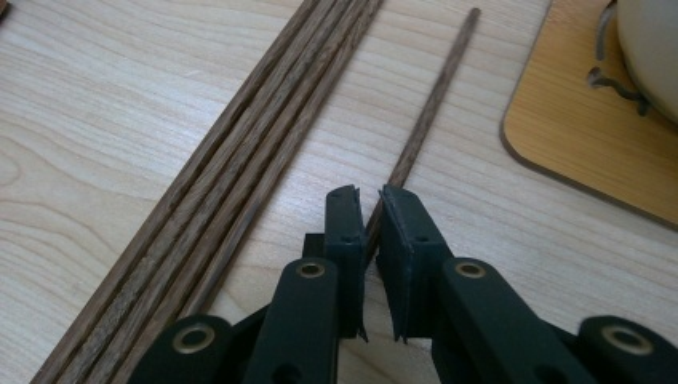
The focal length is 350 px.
Relative to the camera, the single dark wooden chopstick seen at (432,96) sits at a depth of 5.1 inches.
The distance between the lens and pixel (66,132) is 5.0 inches.
Measured in 3D, the distance from the wooden coaster seen at (582,127) to the single dark wooden chopstick seen at (432,96) is 2.1 inches.
Measured from the camera, the closer of pixel (352,367) and pixel (514,50) is pixel (352,367).
The estimated depth of the wooden coaster seen at (582,127) from the camera is 4.8 inches.
The distance from pixel (66,132) to pixel (352,367) is 5.2 inches.
